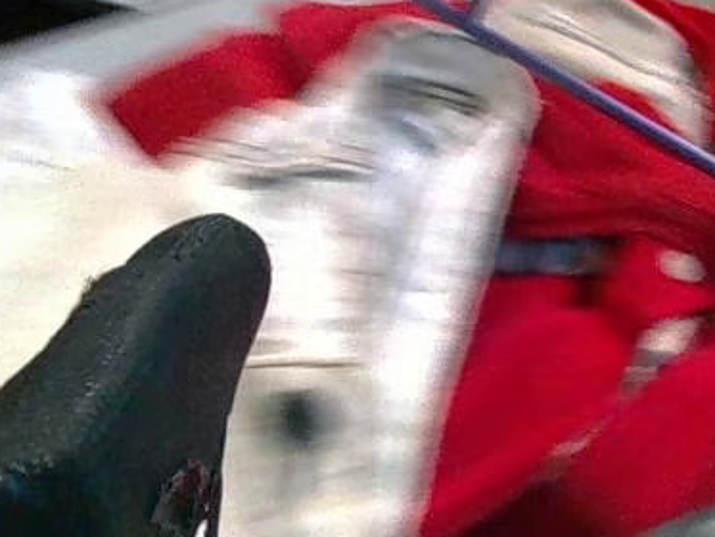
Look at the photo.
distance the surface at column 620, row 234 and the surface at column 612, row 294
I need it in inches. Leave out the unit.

1

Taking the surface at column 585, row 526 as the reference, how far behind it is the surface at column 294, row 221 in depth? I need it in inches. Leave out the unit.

2

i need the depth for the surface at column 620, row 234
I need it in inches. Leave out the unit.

11

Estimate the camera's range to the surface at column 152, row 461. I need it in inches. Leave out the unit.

3

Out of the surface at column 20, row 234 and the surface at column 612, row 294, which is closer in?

surface at column 20, row 234

